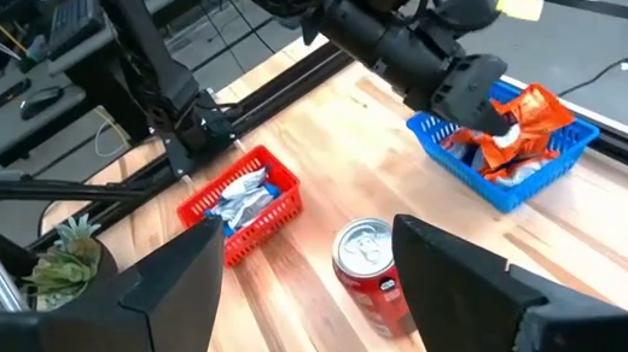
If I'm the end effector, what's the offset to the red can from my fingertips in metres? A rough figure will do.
0.06 meters right, then 0.12 meters down, then 0.16 meters forward

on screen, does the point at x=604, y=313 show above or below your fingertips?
below

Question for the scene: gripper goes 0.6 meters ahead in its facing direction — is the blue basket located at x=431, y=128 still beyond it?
nope

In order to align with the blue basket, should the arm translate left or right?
right

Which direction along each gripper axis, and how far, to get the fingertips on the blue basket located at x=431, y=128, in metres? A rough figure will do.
0.18 meters right, then 0.07 meters down, then 0.37 meters forward

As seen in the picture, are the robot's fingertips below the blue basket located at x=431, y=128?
yep

